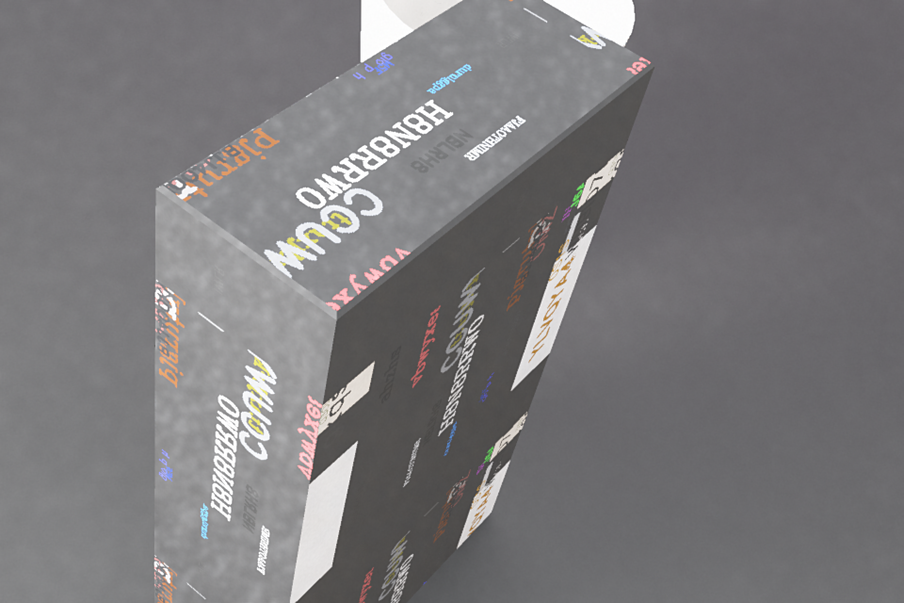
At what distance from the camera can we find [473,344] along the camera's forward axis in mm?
251

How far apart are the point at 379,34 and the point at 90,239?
13.0 cm

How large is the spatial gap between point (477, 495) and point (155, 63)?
23.2 cm

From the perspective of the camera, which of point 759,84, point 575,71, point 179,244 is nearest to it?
point 179,244

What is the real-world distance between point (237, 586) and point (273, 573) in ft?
0.06

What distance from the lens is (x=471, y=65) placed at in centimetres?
23.3

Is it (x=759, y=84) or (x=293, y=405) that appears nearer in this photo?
(x=293, y=405)

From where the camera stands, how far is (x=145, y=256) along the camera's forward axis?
407 millimetres

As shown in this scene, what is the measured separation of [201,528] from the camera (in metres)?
0.26

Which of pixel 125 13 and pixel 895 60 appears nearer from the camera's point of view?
pixel 125 13

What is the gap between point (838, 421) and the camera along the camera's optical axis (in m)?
0.41

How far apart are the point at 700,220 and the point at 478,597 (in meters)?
0.19

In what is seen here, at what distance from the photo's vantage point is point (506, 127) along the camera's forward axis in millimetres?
223

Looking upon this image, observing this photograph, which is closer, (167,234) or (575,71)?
(167,234)

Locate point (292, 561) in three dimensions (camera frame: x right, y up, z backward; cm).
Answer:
(-3.1, -5.0, -23.8)

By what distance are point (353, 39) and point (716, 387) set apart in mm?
209

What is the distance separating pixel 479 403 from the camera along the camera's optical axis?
282 millimetres

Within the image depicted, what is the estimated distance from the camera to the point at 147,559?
335 millimetres

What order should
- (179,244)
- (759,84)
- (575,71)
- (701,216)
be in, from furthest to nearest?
(759,84)
(701,216)
(575,71)
(179,244)

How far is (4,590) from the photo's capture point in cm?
32.1

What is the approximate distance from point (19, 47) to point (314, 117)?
0.29m

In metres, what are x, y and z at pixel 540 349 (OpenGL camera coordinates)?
(0.021, -0.011, -0.299)

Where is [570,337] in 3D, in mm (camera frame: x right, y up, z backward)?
(40, -12, -416)
